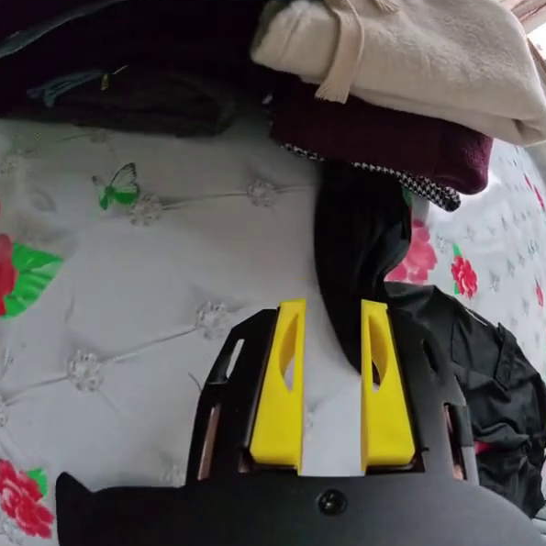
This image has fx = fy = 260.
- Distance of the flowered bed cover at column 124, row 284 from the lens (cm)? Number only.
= 21.0
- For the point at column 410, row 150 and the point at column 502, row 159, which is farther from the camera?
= point at column 502, row 159
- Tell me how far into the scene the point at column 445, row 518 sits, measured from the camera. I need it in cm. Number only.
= 2.9
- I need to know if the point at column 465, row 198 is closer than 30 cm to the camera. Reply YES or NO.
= NO
